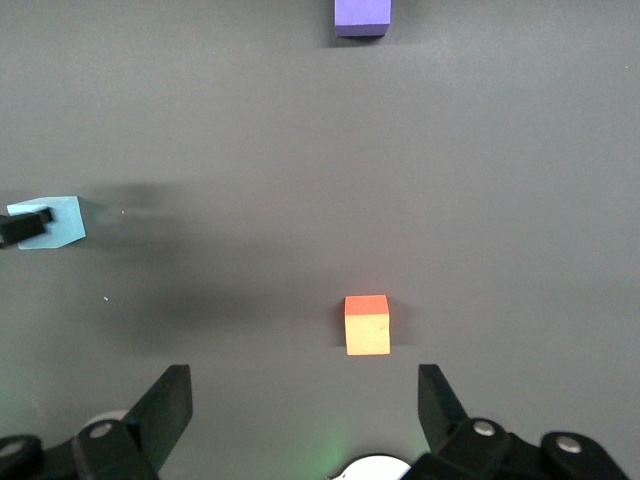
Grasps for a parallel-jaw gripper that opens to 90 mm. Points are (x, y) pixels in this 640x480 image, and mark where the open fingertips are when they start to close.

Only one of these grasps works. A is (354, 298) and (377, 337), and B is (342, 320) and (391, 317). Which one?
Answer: B

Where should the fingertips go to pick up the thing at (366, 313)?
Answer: [[339, 324], [394, 322]]

